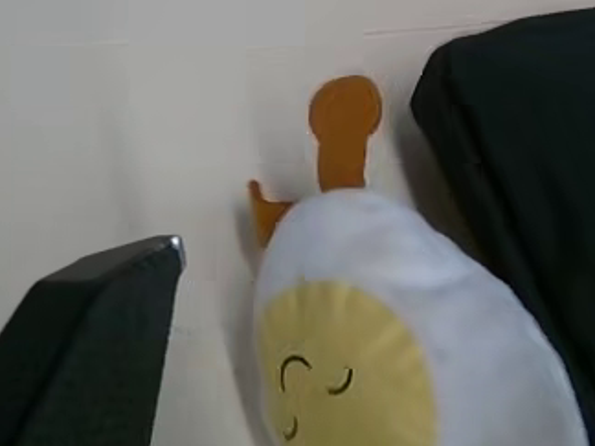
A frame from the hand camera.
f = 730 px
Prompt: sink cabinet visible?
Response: No.

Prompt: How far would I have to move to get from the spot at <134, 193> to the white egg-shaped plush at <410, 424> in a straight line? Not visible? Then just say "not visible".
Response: 0.116 metres.

